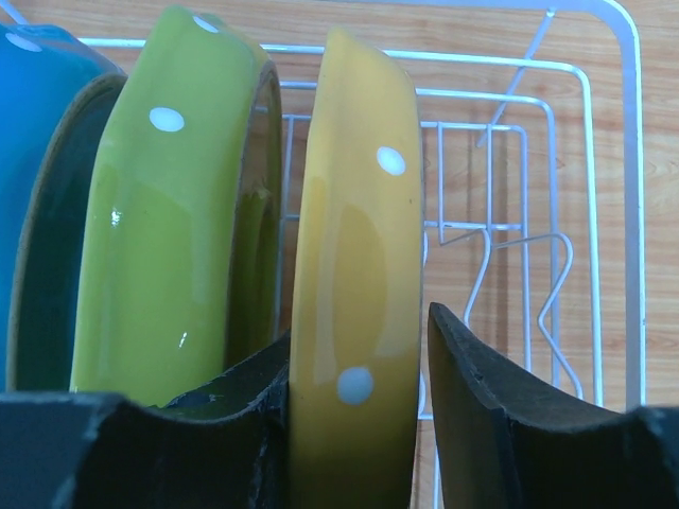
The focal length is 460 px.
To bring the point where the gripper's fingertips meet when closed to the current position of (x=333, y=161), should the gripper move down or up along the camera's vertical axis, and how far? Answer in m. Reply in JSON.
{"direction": "up", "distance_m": 0.037}

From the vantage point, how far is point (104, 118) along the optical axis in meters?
0.15

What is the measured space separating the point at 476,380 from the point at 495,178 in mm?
231

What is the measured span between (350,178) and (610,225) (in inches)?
10.08

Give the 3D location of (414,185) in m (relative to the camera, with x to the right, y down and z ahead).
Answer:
(0.016, -0.015, 0.096)

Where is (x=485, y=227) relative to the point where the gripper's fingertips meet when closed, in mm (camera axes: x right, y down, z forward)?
(79, -36, 136)

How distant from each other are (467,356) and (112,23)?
1.105 feet

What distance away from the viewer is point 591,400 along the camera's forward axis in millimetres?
265

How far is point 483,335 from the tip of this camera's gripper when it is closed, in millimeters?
151

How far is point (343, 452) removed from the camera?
0.08 metres

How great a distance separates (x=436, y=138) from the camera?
295mm

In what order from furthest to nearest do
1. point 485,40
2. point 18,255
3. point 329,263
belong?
point 485,40
point 18,255
point 329,263

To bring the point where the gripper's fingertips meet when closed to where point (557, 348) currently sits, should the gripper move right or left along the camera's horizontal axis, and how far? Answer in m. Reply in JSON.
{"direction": "right", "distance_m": 0.118}

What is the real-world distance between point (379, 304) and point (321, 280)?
1.2cm

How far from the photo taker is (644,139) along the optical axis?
0.29m

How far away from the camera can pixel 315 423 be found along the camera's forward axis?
8.2cm

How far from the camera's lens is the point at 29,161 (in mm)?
117

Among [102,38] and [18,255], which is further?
[102,38]

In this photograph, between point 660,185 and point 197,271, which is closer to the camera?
point 197,271

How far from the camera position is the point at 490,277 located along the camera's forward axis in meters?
0.28

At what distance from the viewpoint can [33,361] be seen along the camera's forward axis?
0.12 metres

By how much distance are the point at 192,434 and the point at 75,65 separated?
5.50 inches

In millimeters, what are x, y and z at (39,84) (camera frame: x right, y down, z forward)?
(-79, -45, 129)

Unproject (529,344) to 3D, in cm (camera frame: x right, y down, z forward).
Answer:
(11.7, 5.5, 27.1)

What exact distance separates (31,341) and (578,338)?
273 mm

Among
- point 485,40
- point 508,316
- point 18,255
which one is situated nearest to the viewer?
point 18,255
